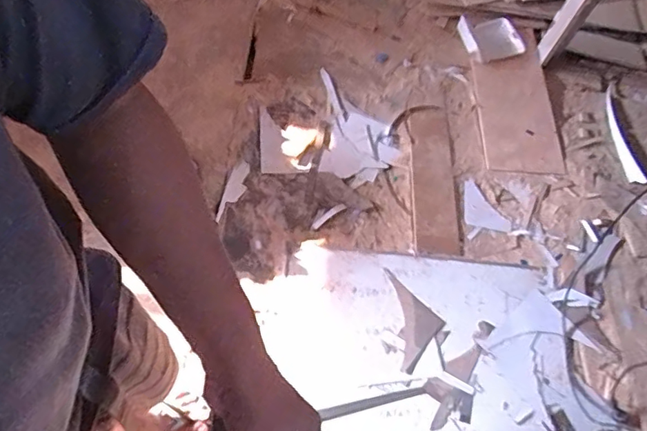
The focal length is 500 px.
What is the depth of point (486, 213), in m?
1.552
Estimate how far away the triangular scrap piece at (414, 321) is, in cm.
135.0
